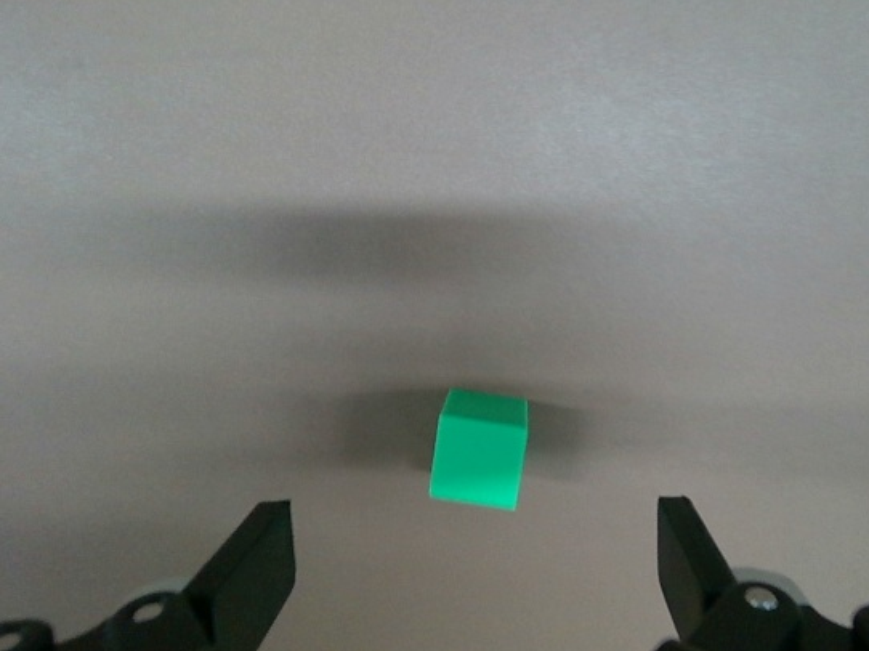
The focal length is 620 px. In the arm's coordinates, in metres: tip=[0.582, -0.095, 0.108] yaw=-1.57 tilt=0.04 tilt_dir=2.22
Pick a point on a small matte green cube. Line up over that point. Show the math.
Small matte green cube: at (483, 425)
Going straight down, the gripper lands at: (497, 383)
Offset right in the picture ~ -0.005 m
Offset up in the picture ~ -0.008 m
Picture right, in the arm's axes = (cos(yaw), sin(yaw)) = (cos(-1.57), sin(-1.57)) = (0.001, -1.000)
Picture up, in the arm's axes = (-sin(yaw), cos(yaw)) = (1.000, 0.001)
Move = offset right * picture right + offset up * picture up = -0.005 * (0.001, -1.000) + (-0.008) * (1.000, 0.001) = (-0.008, 0.005) m
Goal = tip + move = (0.582, -0.095) + (-0.008, 0.005) = (0.574, -0.090) m
Length of the move = sqrt((-0.008)**2 + 0.005**2) = 0.009 m
Lined up before moving (within 0.02 m)? 0.009 < 0.02, so yes
